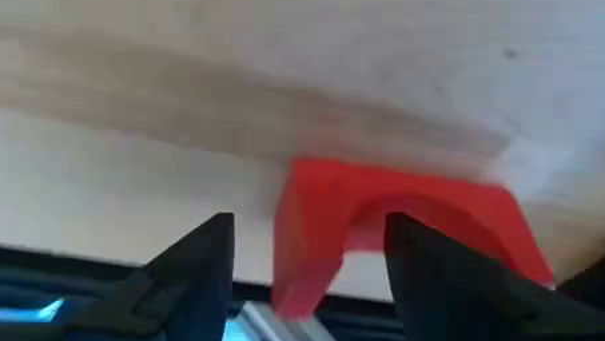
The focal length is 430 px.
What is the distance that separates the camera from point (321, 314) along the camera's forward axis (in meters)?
0.169

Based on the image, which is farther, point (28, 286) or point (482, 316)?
point (28, 286)

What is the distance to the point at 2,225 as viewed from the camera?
0.416 ft

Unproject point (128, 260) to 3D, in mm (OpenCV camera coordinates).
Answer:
(-59, 30, 143)

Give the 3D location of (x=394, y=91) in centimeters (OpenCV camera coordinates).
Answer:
(1.9, -1.7, 9.3)

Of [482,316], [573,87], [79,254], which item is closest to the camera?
[482,316]

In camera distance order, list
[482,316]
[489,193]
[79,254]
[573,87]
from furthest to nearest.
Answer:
1. [79,254]
2. [489,193]
3. [573,87]
4. [482,316]

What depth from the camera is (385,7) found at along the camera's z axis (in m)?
0.079

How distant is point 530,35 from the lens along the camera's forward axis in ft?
0.275

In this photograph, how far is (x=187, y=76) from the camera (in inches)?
3.47

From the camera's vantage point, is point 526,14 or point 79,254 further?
point 79,254

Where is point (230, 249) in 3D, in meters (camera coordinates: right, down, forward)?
(-0.015, 0.017, 0.091)

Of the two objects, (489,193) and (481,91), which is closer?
(481,91)

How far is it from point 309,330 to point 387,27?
12.1 cm

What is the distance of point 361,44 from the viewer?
3.32 inches

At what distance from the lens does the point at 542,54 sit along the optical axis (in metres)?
0.087

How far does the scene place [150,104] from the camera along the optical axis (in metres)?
0.093

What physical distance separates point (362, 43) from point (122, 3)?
4.5 cm

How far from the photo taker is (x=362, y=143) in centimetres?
10.4

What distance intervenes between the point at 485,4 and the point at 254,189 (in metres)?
0.068

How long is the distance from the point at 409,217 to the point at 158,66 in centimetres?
6.6

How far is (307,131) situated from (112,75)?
4.4 cm

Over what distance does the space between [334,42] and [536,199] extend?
77mm
